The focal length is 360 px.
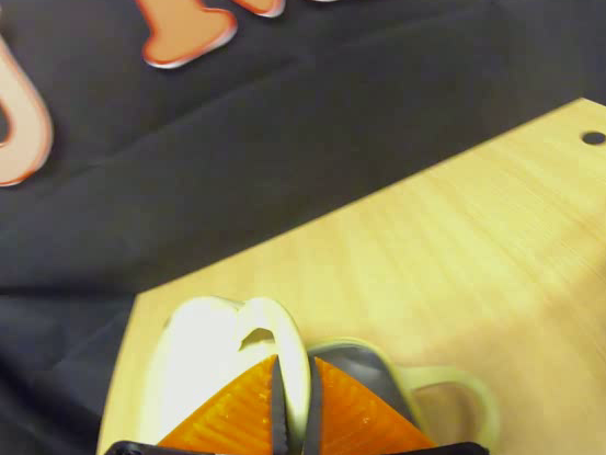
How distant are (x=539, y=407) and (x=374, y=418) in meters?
0.197

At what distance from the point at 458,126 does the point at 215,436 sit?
0.511m

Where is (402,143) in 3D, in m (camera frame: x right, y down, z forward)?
(0.139, -0.132, 0.461)

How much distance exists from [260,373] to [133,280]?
0.497 m

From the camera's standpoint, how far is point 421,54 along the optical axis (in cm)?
37.3

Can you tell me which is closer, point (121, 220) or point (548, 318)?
point (548, 318)

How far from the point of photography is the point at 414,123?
17.46 inches

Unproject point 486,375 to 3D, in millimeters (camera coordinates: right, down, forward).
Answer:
(145, 135, 228)

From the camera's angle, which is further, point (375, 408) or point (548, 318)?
point (548, 318)

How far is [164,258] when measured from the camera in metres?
0.510

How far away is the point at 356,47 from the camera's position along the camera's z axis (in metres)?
0.358

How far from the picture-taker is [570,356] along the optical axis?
0.631ft

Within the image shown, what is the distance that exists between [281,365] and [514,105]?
54.0 centimetres

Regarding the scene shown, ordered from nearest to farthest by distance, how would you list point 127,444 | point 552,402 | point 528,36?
point 127,444, point 552,402, point 528,36

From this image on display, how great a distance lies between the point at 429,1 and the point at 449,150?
0.250 meters

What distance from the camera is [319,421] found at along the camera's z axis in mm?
88

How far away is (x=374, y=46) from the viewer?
36.0 centimetres

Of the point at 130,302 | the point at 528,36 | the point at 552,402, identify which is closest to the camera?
the point at 552,402

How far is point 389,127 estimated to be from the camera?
44.2 centimetres

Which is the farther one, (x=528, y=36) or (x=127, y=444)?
(x=528, y=36)

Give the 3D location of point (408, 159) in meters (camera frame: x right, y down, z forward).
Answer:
(0.152, -0.110, 0.479)

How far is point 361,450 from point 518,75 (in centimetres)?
55.8

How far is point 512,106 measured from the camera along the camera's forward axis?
0.445 metres
